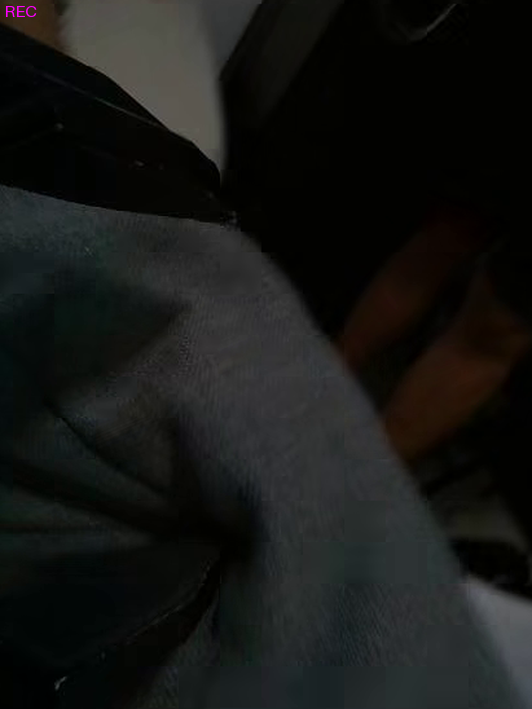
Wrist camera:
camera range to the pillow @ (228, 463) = 10 cm.
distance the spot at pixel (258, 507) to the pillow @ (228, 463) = 1 cm.
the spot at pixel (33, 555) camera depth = 11 cm.
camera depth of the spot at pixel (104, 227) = 12 cm.
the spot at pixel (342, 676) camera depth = 10 cm.
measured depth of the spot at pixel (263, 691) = 10 cm.
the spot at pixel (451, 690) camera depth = 10 cm.
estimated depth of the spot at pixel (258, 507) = 10 cm.
